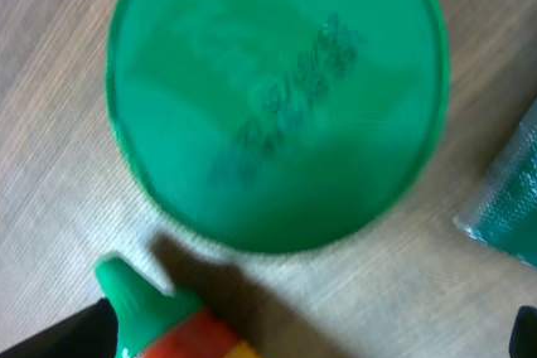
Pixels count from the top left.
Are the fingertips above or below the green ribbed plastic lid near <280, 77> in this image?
below
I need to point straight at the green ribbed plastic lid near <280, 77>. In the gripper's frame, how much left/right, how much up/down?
7 millimetres left, 53 millimetres up
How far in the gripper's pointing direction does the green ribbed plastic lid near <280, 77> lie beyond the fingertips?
20 millimetres
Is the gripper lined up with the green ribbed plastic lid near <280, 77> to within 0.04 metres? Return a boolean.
false
